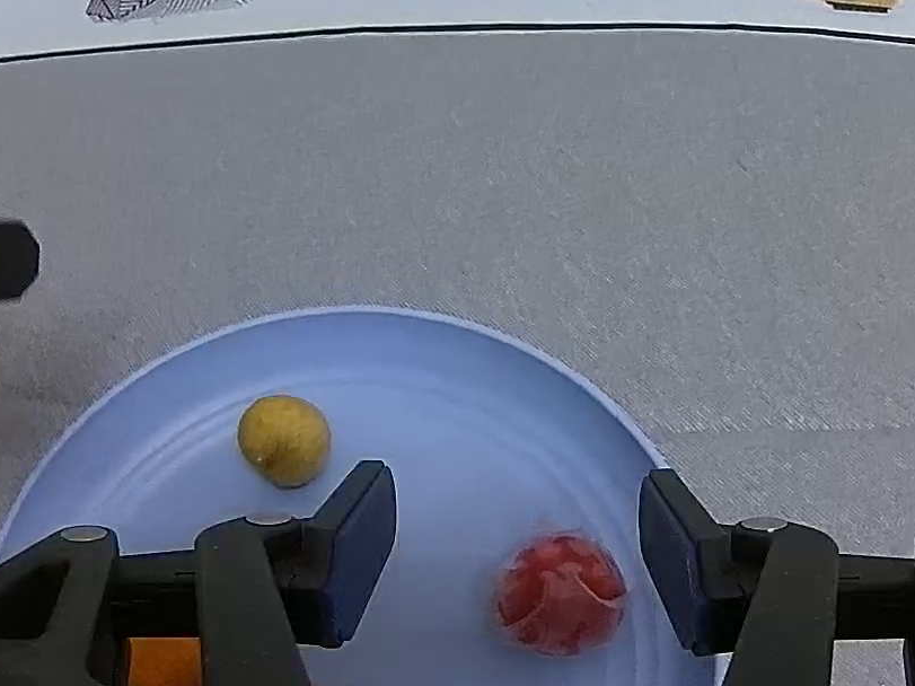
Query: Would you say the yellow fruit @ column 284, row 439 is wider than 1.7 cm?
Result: yes
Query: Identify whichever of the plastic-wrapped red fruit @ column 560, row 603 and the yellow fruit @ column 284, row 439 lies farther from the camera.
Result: The more distant is the yellow fruit.
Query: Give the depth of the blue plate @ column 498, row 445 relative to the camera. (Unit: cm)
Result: 24.1 cm from the camera.
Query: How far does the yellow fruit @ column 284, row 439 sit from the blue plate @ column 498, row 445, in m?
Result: About 0.061 m apart.
